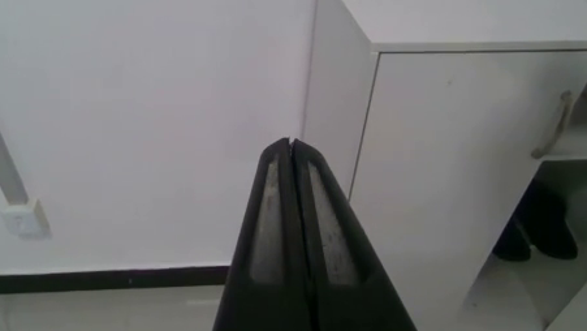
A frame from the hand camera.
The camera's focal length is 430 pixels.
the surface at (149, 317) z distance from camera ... 1.053 meters
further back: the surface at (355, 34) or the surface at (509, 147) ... the surface at (509, 147)
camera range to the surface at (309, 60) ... 0.771 meters
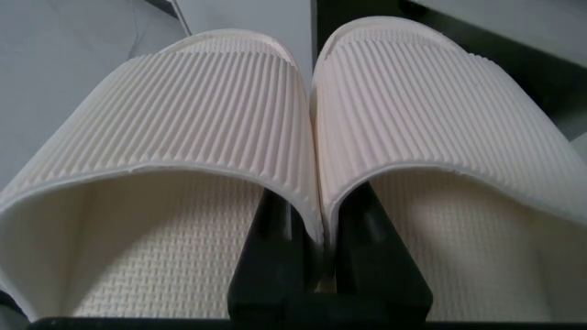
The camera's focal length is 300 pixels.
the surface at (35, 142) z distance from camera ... 1.168 meters
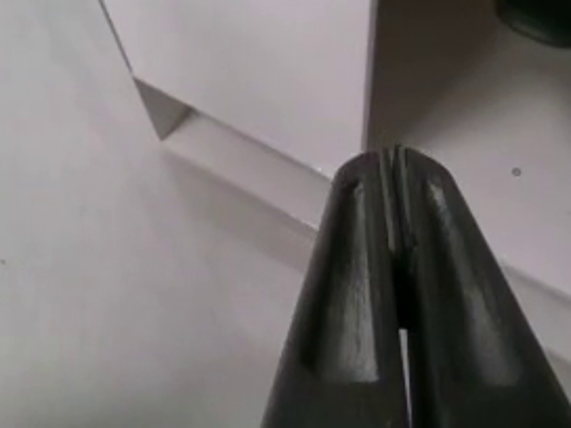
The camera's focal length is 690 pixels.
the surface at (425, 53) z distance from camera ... 0.746 meters
